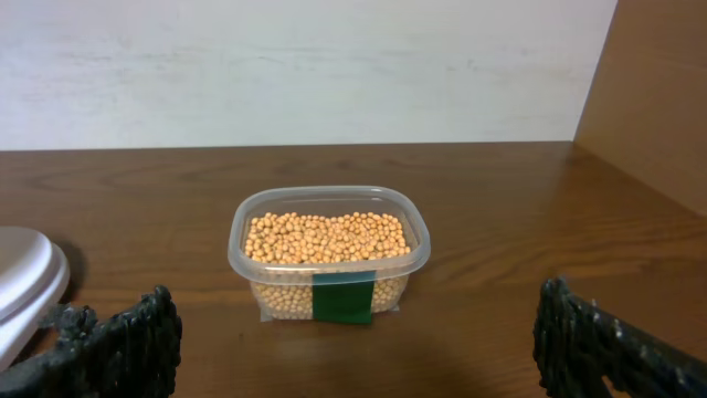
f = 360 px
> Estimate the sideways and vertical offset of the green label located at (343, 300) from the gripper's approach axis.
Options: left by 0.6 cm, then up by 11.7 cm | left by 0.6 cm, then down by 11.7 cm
left by 0.6 cm, then down by 11.7 cm
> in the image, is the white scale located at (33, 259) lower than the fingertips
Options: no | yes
no
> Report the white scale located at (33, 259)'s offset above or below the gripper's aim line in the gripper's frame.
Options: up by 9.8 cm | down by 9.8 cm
down by 9.8 cm
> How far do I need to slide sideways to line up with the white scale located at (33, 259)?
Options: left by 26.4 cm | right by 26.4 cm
left by 26.4 cm
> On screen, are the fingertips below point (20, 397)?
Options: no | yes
no
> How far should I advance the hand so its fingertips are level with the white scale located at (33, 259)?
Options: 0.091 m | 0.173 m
0.173 m
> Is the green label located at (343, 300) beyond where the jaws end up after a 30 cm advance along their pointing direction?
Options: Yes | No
No
